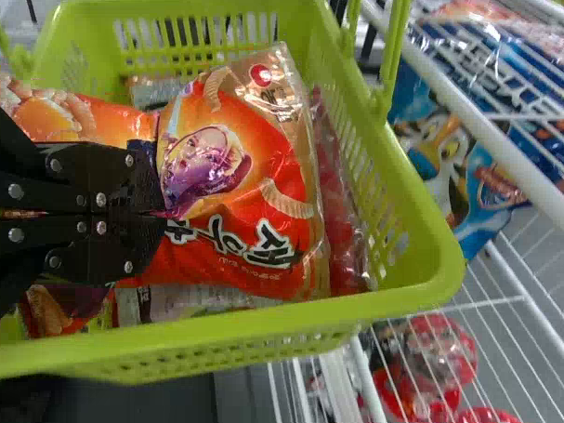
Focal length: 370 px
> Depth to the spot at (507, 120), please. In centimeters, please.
36.0 centimeters
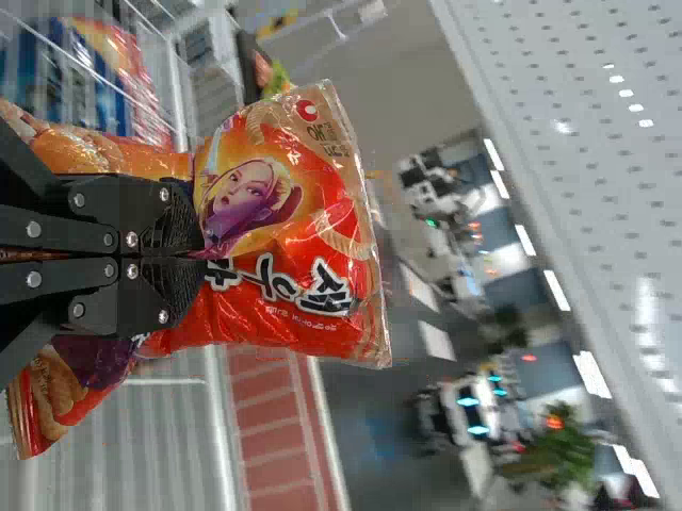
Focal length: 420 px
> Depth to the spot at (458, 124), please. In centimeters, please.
233.5 centimeters
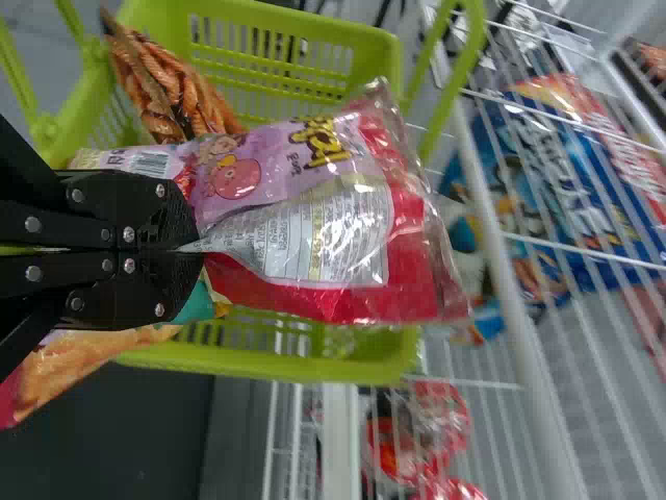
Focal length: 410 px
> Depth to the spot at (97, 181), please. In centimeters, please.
11.3 centimeters
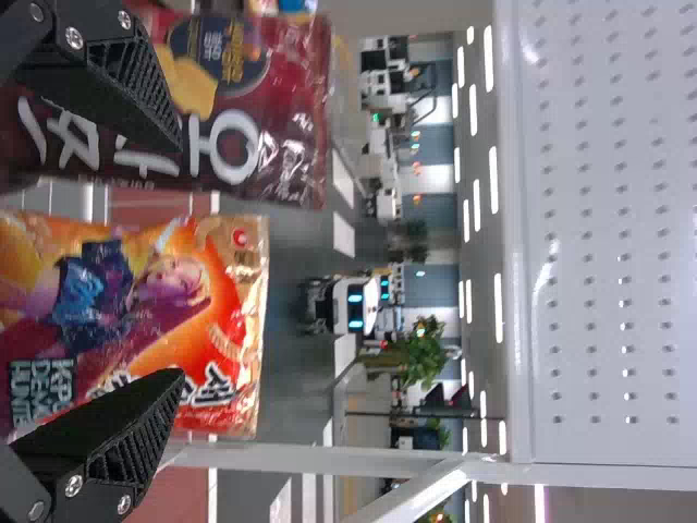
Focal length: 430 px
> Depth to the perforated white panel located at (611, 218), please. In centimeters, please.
29.8 centimeters
